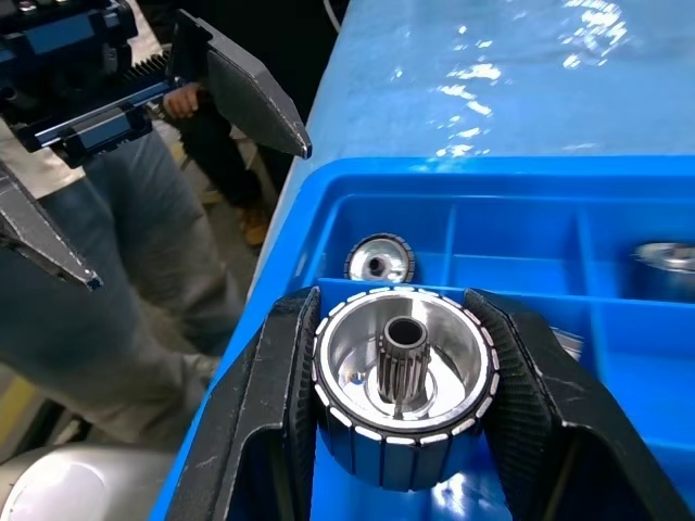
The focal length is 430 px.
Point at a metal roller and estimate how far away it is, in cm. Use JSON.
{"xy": [406, 379], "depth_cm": 7.5}
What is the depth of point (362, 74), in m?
0.387
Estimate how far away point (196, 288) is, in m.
0.760
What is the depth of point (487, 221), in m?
0.187
